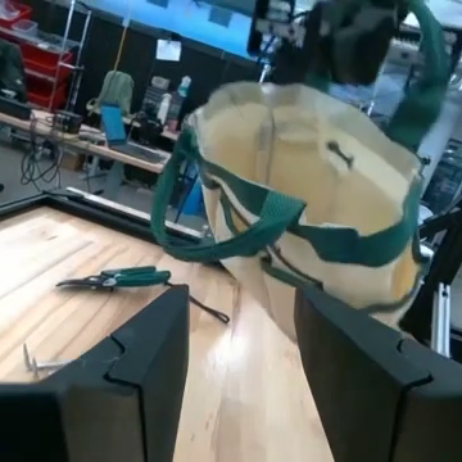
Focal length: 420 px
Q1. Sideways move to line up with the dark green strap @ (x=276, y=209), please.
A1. Right: 2.1 centimetres

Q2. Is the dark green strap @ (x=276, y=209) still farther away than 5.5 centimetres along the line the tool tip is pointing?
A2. Yes

